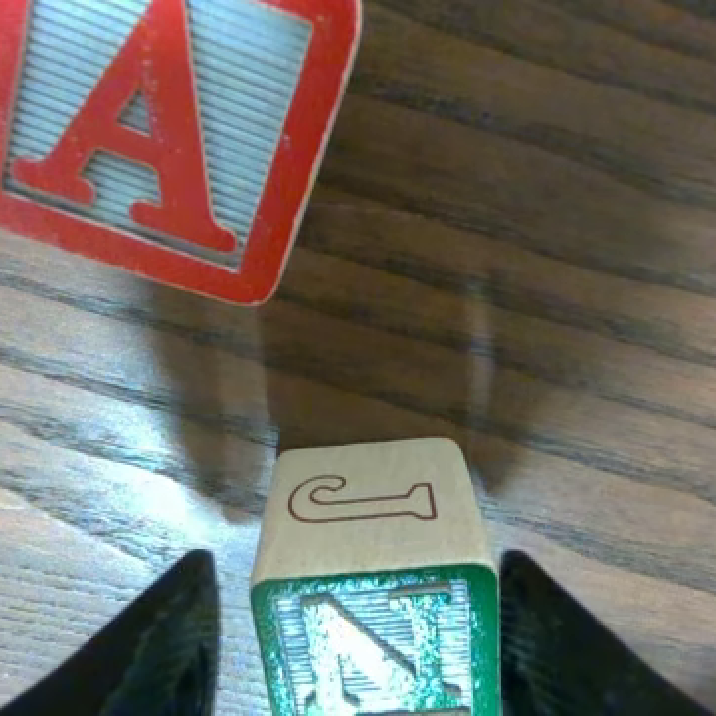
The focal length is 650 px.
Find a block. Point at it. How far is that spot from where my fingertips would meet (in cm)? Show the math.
Where the fingertips would meet: at (342, 587), depth ≈ 9.5 cm
Block: at (372, 577), depth ≈ 7.5 cm
Ahead = object depth - fingertip depth = 7.5 - 9.5 = -2.0 cm
Right of the fingertips ≈ 0.4 cm
Down from the fingertips ≈ -0.8 cm
Total distance = √(ahead² + right² + down²) = √((-2.0)² + 0.4² + (-0.8)²) = 2.2 cm
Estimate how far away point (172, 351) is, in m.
0.096
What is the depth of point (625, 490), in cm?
10.6
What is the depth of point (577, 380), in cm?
9.8
